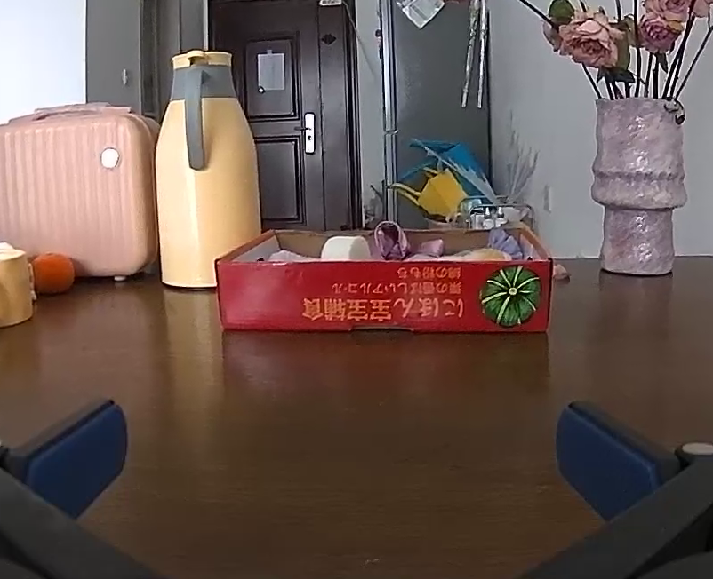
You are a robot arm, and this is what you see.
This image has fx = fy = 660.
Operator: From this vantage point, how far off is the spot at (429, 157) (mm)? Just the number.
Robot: 3212
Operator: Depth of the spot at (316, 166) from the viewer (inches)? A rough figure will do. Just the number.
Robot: 200
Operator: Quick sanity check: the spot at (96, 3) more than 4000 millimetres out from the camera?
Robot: No
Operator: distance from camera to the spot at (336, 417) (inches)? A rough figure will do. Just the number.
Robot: 17
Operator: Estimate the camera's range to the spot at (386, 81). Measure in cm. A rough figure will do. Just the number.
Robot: 332
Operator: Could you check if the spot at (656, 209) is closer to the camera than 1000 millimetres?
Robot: Yes
